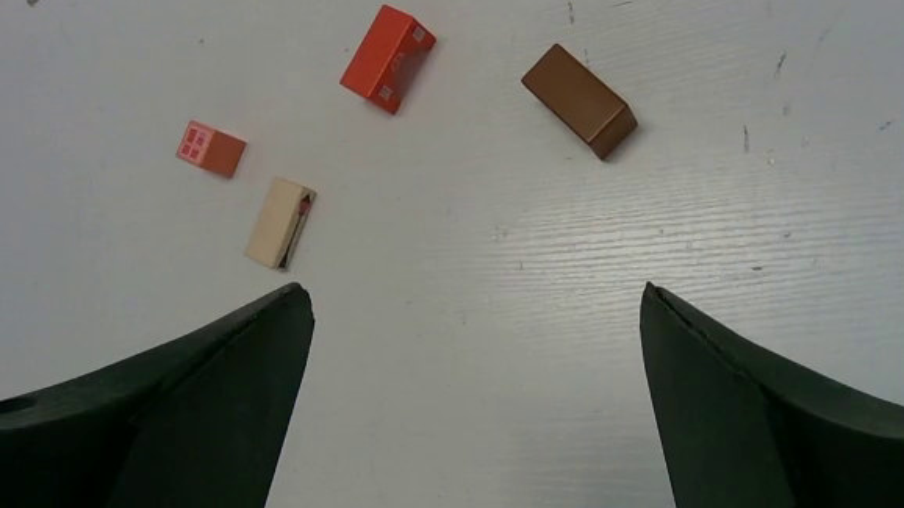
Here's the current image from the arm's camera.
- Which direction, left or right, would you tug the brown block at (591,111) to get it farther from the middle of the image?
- Right.
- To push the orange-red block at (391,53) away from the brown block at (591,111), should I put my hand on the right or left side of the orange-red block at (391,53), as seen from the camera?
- Right.
